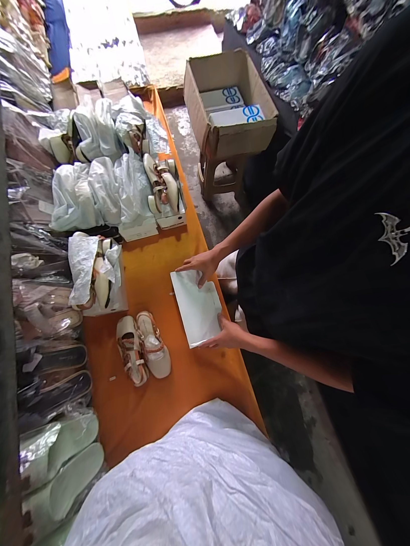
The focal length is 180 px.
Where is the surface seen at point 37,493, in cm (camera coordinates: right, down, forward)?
(-32.8, 43.3, 36.2)

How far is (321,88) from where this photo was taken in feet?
2.99

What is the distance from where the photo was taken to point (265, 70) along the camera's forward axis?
1.09 metres

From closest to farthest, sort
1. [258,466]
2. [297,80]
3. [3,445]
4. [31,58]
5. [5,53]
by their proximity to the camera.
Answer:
[3,445] → [258,466] → [5,53] → [31,58] → [297,80]

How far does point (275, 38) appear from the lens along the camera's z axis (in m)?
1.10

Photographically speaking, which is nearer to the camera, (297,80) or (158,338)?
(158,338)

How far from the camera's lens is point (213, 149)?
104.9cm

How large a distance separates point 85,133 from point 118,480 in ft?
3.39

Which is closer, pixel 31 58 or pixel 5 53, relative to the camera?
pixel 5 53

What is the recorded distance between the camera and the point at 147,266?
766mm

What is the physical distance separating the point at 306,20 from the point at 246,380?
1725mm

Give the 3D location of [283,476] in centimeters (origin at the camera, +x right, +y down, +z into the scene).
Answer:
(17.3, 44.9, 40.7)

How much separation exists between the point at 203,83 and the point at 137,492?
1.76 metres

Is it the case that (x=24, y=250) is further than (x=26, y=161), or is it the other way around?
(x=26, y=161)

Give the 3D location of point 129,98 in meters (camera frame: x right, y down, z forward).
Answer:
(-0.312, -0.719, 0.758)

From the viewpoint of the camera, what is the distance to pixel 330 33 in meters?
0.90

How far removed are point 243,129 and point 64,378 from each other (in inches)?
50.93

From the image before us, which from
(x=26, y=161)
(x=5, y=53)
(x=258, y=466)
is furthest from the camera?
(x=5, y=53)

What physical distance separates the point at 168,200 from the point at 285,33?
4.243 feet

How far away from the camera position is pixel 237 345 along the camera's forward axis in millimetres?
517

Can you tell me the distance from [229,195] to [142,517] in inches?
69.37

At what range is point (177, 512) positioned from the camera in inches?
11.11

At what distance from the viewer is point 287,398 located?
3.825 ft
